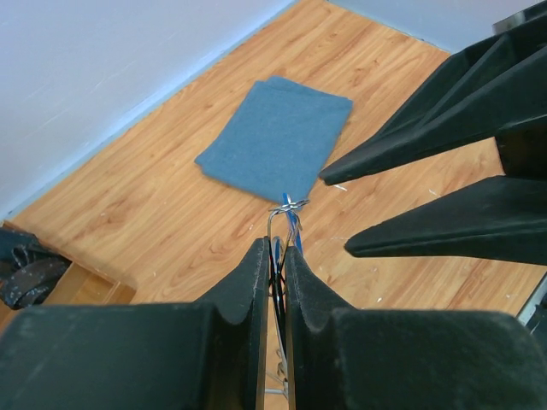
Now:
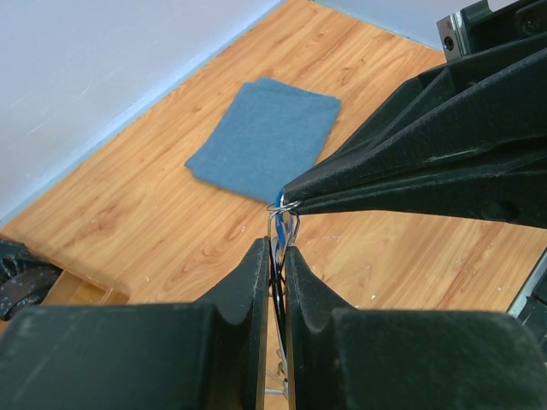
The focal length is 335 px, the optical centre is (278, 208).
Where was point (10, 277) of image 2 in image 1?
[21, 267]
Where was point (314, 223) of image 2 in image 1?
[322, 223]
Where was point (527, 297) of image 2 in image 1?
[536, 306]
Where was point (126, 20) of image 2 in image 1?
[141, 16]
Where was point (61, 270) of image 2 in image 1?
[70, 261]
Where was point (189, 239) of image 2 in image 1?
[197, 235]
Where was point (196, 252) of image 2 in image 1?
[203, 248]
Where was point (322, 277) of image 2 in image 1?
[328, 277]
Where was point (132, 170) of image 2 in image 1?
[142, 165]
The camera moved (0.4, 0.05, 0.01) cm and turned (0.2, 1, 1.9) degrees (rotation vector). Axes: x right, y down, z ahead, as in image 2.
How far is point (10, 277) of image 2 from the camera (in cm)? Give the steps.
Match in image 1: (21, 267)
Lens distortion: small
Corrected for the turn = (21, 267) rotated by (-0.2, -1, -1.9) degrees = (14, 278)
Disparity in x = 14 - 10 = 4 px, too small to triangulate
Depth by eye ≈ 46.1 cm
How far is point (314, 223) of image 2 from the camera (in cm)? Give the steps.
Match in image 1: (322, 223)
Lens distortion: small
Corrected for the turn = (322, 223) rotated by (-0.2, -1, -1.9) degrees = (317, 223)
Disparity in x = 317 - 314 = 3 px, too small to triangulate
Depth by eye ≈ 51.8 cm
